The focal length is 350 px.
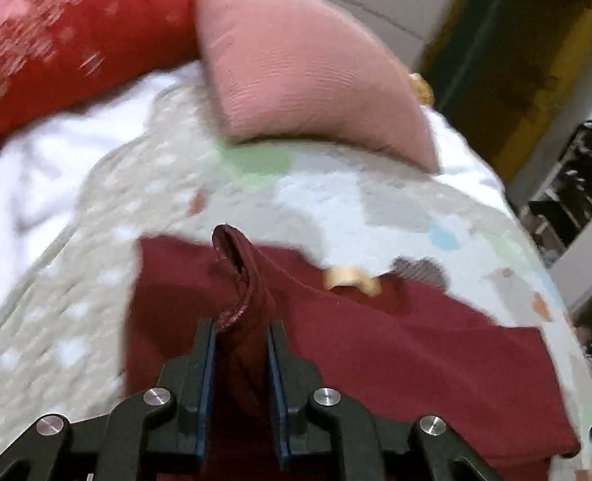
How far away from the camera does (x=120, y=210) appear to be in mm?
231

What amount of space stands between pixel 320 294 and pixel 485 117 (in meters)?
3.019

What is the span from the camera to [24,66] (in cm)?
19.6

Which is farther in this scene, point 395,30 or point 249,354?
point 395,30

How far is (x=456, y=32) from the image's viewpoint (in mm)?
2388

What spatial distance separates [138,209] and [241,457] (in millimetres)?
187

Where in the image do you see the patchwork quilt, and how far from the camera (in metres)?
[328, 196], 0.364 metres

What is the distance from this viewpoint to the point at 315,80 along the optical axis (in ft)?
1.156

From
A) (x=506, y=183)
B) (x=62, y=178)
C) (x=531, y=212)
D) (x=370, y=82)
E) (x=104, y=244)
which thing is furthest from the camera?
(x=506, y=183)

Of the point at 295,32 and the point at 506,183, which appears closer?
the point at 295,32

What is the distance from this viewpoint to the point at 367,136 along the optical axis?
452 mm

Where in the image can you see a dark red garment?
(413, 360)

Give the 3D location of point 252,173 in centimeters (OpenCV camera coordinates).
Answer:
(-4.1, -6.5, 32.9)

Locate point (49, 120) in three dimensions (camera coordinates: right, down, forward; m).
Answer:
(-0.233, -0.120, 0.261)

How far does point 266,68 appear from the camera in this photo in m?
0.336

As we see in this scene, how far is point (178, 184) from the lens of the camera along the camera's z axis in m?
0.278

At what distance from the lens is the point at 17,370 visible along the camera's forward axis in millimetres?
124

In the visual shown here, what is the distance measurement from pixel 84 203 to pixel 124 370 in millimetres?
133

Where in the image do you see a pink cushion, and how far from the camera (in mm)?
(299, 66), 346 mm

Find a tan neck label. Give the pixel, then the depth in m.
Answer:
[348,279], 0.273 m

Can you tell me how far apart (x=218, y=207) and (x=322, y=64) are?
0.687ft
